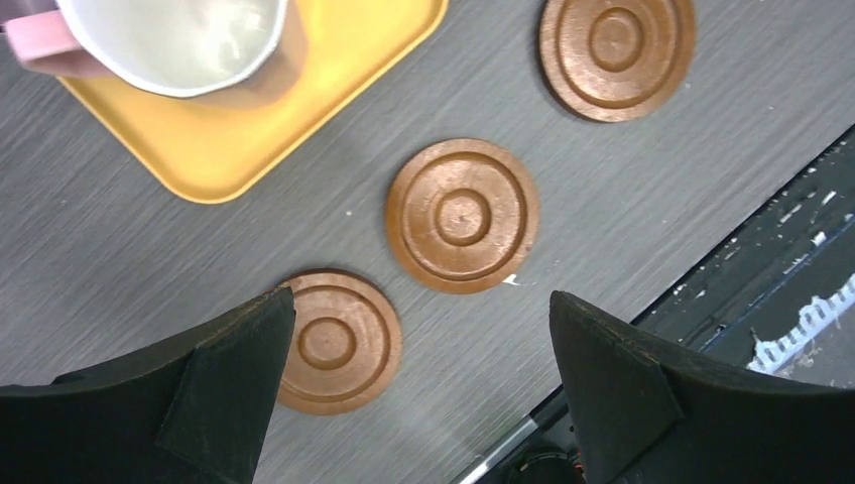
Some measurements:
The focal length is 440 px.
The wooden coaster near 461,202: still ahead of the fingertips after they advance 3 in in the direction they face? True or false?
true

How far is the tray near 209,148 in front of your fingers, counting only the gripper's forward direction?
5.7 in

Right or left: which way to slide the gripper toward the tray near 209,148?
left

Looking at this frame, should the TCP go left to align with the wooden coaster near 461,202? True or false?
false

